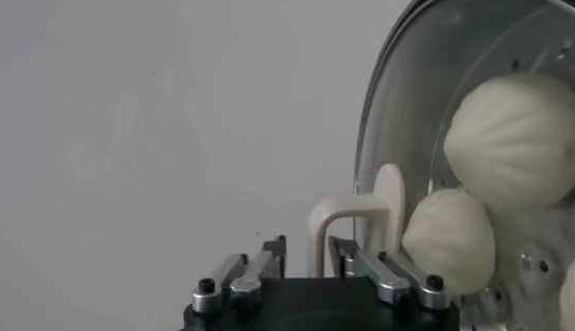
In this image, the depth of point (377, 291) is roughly 0.16 m.
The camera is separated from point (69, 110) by 0.47 m.
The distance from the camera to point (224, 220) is 0.50 m.
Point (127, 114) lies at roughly 0.47 m from the camera.
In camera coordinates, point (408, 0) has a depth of 0.47 m.
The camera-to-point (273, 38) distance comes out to 0.47 m.
